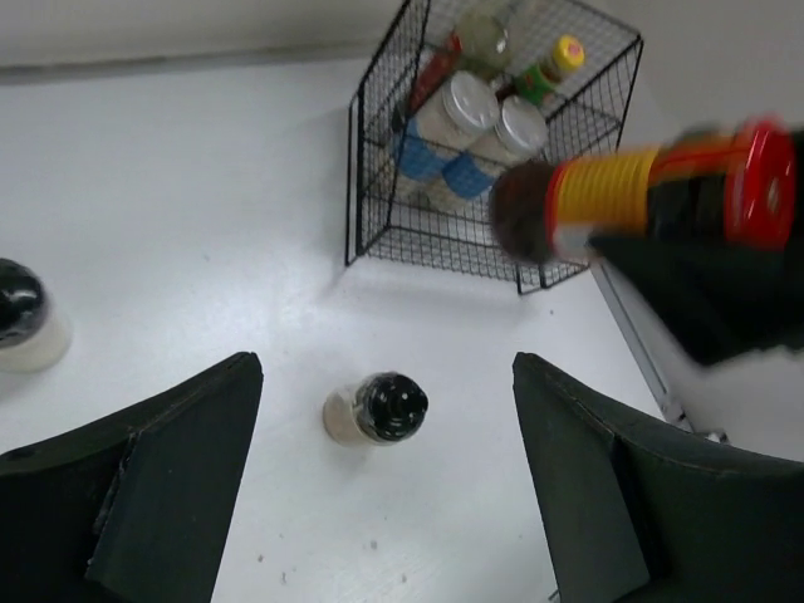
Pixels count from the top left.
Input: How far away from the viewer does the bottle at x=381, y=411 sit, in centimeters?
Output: 40.0
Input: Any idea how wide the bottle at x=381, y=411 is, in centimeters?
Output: 6.0
